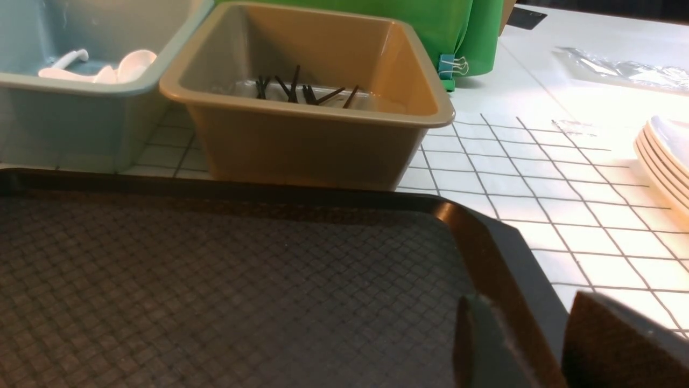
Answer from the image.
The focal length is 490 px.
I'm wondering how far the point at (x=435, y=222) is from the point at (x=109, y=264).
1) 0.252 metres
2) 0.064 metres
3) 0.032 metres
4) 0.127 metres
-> 1
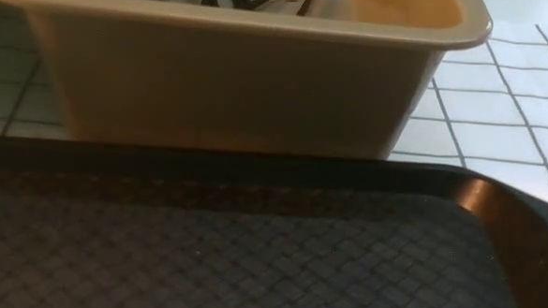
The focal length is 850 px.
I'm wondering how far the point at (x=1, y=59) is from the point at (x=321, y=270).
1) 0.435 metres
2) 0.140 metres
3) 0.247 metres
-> 3
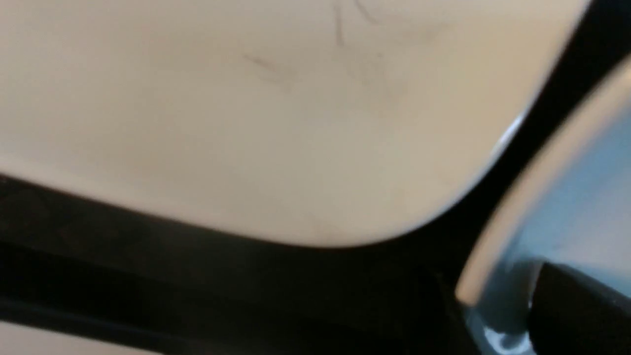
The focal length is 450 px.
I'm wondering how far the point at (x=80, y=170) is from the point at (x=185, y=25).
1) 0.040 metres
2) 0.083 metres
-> 1
